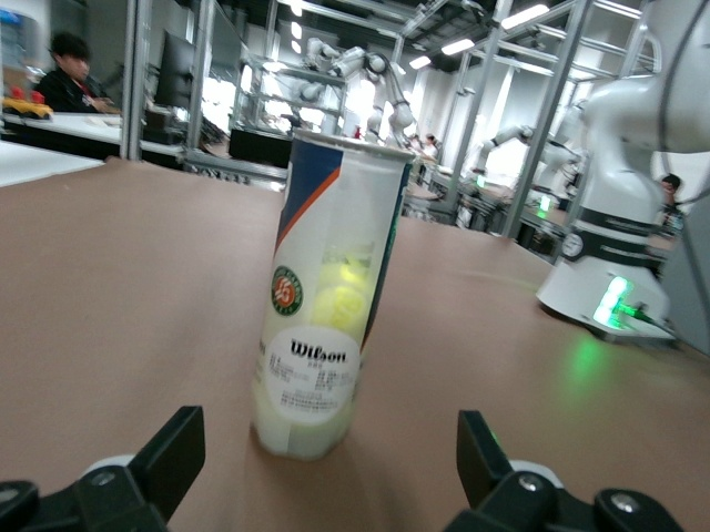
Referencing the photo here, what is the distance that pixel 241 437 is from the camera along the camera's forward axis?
30.4 centimetres

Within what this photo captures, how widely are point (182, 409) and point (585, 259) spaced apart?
70.3 cm

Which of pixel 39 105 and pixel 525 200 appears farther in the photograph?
pixel 39 105

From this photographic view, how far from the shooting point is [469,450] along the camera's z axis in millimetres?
133

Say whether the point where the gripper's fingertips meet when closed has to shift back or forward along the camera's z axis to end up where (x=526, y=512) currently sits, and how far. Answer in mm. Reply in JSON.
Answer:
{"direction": "back", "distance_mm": 71}

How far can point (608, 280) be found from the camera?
26.81 inches

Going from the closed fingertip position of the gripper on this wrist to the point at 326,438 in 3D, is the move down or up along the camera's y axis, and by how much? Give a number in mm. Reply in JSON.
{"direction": "down", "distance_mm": 50}

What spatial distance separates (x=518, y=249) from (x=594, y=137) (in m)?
0.565

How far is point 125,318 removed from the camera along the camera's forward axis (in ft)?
1.378

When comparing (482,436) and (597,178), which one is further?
(597,178)

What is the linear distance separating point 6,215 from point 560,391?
2.543ft

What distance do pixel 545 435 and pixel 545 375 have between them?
130 mm

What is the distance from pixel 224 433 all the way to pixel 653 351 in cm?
66.5

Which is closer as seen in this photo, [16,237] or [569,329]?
[16,237]

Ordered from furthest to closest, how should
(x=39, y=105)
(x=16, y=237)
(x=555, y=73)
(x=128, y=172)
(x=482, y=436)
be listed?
(x=39, y=105) → (x=555, y=73) → (x=128, y=172) → (x=16, y=237) → (x=482, y=436)

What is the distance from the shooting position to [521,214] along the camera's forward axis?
1.387 meters

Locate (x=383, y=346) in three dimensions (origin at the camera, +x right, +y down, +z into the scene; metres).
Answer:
(0.028, 0.086, 0.486)

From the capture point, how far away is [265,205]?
1.054 meters

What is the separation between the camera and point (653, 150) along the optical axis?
2.096ft

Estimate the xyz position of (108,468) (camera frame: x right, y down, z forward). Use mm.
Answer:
(-63, 50, 107)

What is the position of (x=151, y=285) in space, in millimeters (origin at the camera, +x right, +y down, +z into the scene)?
(-243, 17, 502)

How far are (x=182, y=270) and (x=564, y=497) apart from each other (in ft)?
1.770

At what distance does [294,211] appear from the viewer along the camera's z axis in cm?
24.0

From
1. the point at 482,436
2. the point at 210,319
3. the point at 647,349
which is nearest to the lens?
the point at 482,436

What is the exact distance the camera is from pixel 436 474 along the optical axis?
1.017 feet

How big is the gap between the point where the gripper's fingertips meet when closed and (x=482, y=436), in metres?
0.060

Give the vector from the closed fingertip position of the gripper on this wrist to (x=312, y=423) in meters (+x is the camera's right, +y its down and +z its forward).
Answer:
(-0.019, 0.036, 0.110)
